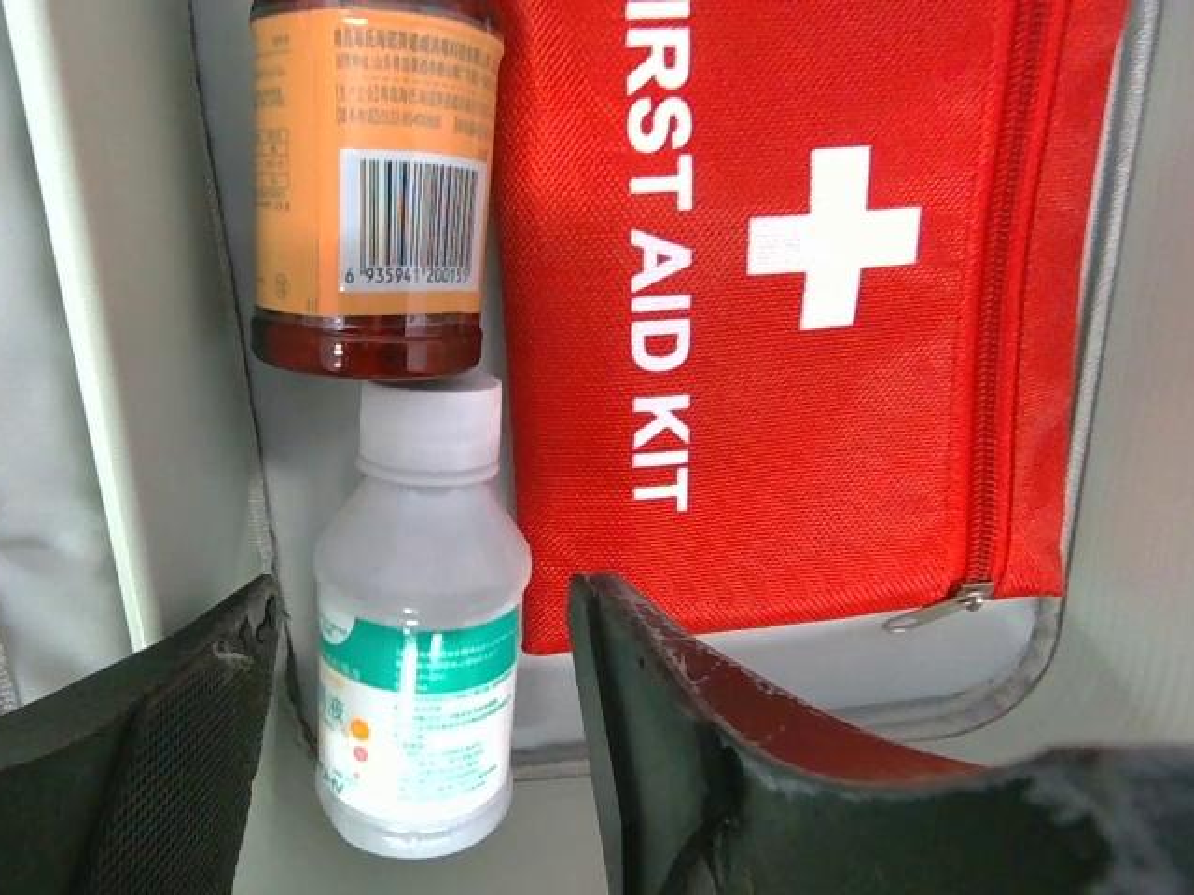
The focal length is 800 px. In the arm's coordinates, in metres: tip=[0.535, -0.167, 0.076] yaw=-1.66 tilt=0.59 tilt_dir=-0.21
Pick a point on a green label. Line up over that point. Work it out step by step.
Green label: pixel (418, 634)
Going straight down, the gripper lands at: (440, 573)
Error right in the image ≈ -0.004 m
Error up in the image ≈ -0.011 m
Image right, in the arm's axes = (cos(yaw), sin(yaw)) = (cos(-1.66), sin(-1.66)) = (-0.089, -0.996)
Image up, in the arm's axes = (-sin(yaw), cos(yaw)) = (0.996, -0.089)
Move = error right × image right + error up × image up = -0.004 × (-0.089, -0.996) + (-0.011) × (0.996, -0.089) = (-0.011, 0.005) m
Target = tip + move = (0.535, -0.167) + (-0.011, 0.005) = (0.524, -0.162) m
Distance to move = √((-0.011)² + 0.005²) = 0.012 m
Lined up to begin with (within 0.02 m)? 0.012 < 0.02, so yes
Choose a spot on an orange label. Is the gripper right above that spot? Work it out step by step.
Orange label: pixel (372, 187)
Going straight down, the gripper lands at: (440, 573)
Error right in the image ≈ -0.010 m
Error up in the image ≈ 0.070 m
Image right, in the arm's axes = (cos(yaw), sin(yaw)) = (cos(-1.66), sin(-1.66)) = (-0.089, -0.996)
Image up, in the arm's axes = (-sin(yaw), cos(yaw)) = (0.996, -0.089)
Move = error right × image right + error up × image up = -0.010 × (-0.089, -0.996) + 0.070 × (0.996, -0.089) = (0.071, 0.004) m
Target = tip + move = (0.535, -0.167) + (0.071, 0.004) = (0.606, -0.163) m
Distance to move = √(0.071² + 0.004²) = 0.071 m
Lined up (within 0.02 m)? 0.071 ≥ 0.02, so no
